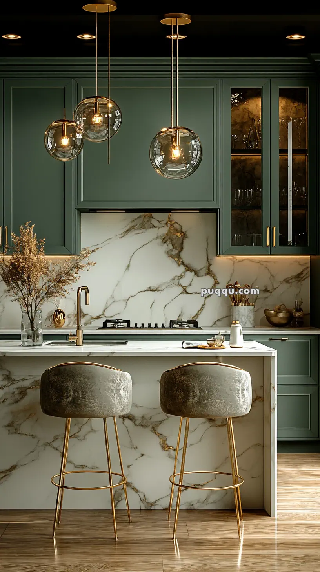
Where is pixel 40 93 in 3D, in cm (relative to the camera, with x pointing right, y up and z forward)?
(-94, 152, 453)

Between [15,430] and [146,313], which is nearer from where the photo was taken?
[15,430]

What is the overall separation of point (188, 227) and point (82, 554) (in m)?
2.93

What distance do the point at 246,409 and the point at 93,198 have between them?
2413mm

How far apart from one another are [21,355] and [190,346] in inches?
35.8

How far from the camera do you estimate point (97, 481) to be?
10.2ft

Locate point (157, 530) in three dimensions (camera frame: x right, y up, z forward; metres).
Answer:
(-0.01, -1.20, 2.84)

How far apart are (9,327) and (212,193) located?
1.97 m

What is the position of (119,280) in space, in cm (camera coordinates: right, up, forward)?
(-35, 5, 489)

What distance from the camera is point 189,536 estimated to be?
2.76 m

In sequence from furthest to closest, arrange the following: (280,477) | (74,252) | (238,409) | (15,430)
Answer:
(74,252) > (280,477) > (15,430) > (238,409)

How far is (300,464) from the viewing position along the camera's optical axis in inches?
158

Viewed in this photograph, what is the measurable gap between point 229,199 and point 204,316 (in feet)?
3.34

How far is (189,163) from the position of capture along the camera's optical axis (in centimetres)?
277

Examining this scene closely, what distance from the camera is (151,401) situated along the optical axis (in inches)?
123

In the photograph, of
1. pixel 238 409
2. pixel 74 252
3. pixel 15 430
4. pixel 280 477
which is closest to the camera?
pixel 238 409

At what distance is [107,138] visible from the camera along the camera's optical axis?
283 cm

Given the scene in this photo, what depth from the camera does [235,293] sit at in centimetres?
482

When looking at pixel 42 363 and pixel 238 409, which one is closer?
pixel 238 409

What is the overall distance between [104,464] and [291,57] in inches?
131

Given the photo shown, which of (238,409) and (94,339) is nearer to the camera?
(238,409)

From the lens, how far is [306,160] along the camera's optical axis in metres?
4.54

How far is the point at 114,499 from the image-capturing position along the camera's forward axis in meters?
3.11
